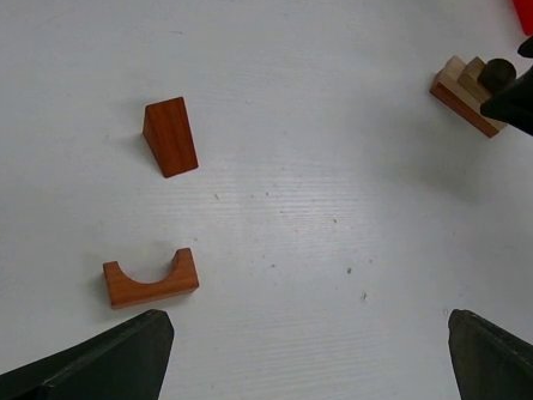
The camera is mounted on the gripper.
**Question:** If the reddish arch block at [150, 282] were nudged toward the picture's centre line, which way would it travel, right or left?
**Answer:** right

**Question:** If the reddish wedge block at [169, 138] were pushed sideways toward the image's nearest edge, would it go left or right?
**Answer:** left

**Question:** In image coordinates where y increases downward, which object has the bigger y value: the reddish arch block at [150, 282] or the reddish wedge block at [169, 138]?
**Answer:** the reddish arch block

